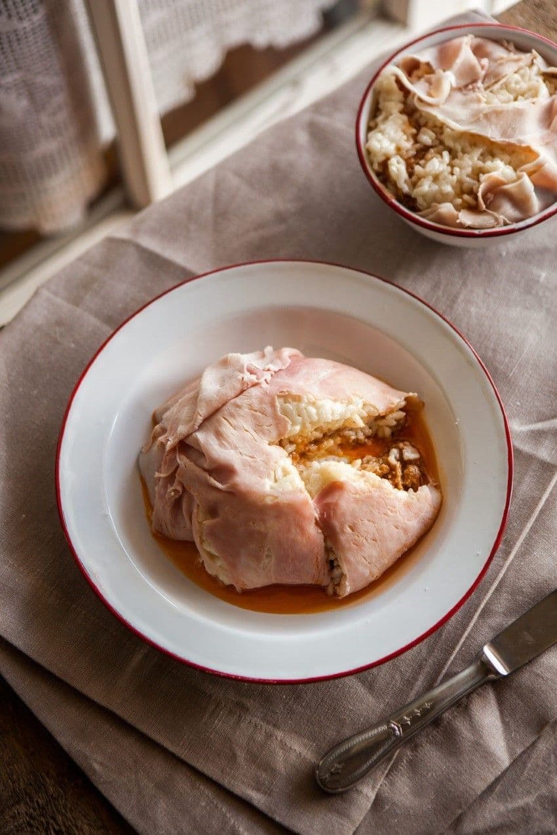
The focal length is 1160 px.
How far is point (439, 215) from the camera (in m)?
0.637
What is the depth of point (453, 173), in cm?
64.0
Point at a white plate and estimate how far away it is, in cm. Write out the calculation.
Pixel: (317, 331)
Edges: (60, 495), (508, 431)
Size in pixels = sqrt((508 - 60)^2 + (495 - 431)^2) = 453 px
True size ≈ 24.3 cm
Depth = focal length * true size / size in pixels = 1160 * 24.3 / 453 = 62.2 cm
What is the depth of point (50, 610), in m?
0.625
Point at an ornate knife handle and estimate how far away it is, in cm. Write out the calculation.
Pixel: (396, 729)
Edges: (317, 782), (489, 665)
Size in pixels = sqrt((489 - 317)^2 + (782 - 665)^2) = 208 px
True size ≈ 10.4 cm
Depth = focal length * true size / size in pixels = 1160 * 10.4 / 208 = 58.0 cm
